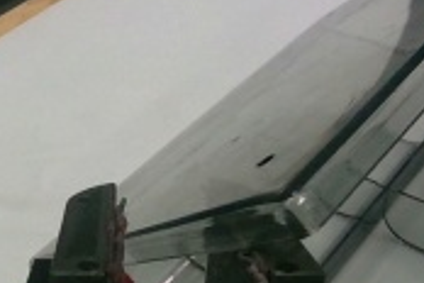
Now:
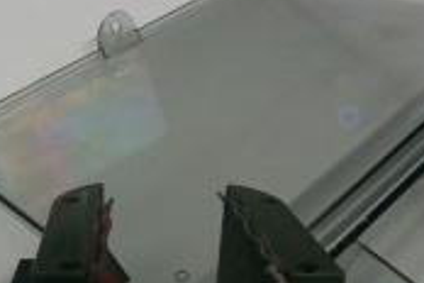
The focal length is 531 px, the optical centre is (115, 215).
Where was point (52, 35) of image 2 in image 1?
out of view
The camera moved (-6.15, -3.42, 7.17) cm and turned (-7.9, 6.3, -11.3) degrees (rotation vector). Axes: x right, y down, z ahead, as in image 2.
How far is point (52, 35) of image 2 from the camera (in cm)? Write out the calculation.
Match in image 1: out of view, so can't triangulate
Estimated depth ≈ 23.1 cm
